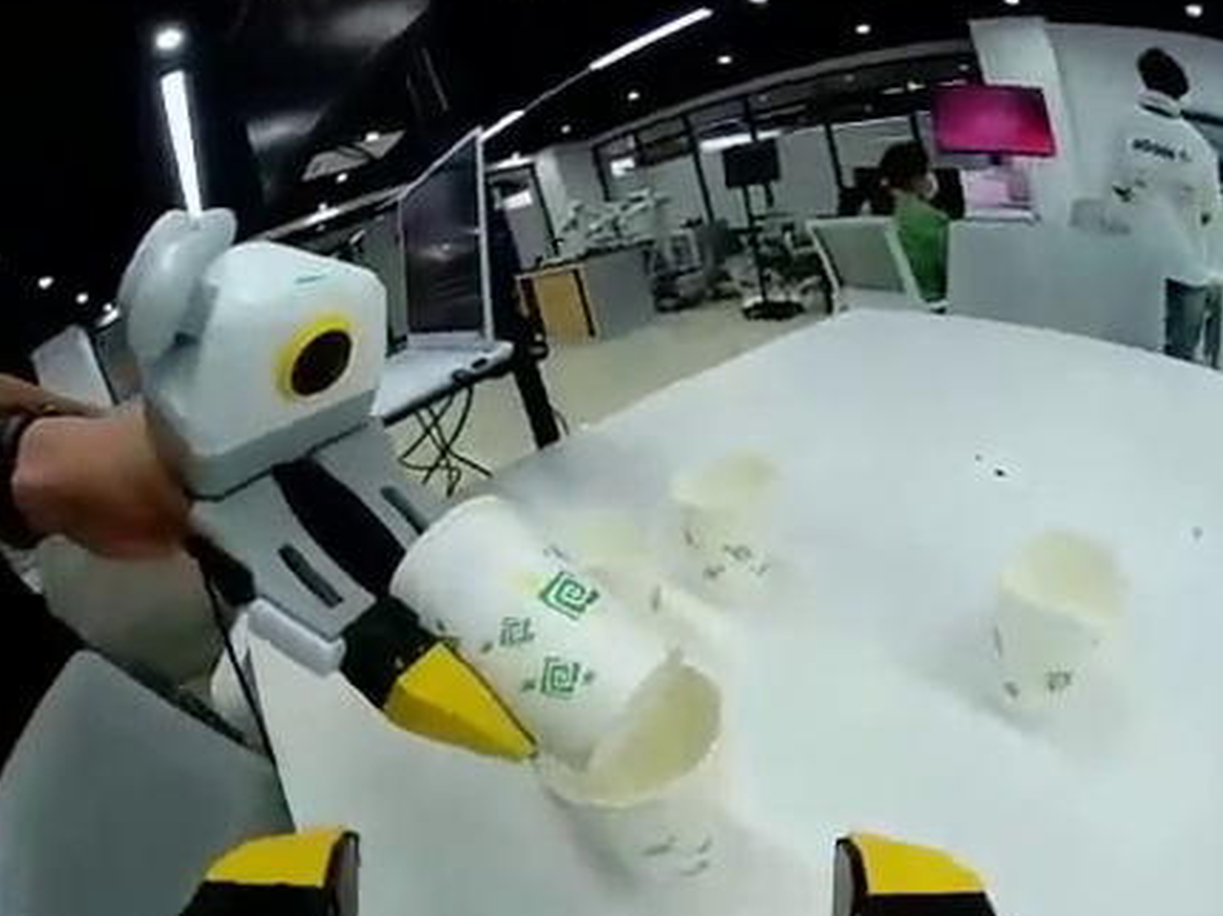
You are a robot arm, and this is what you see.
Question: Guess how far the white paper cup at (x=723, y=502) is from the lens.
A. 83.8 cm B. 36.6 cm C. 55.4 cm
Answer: B

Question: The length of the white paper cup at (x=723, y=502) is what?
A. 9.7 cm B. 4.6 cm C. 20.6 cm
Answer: A

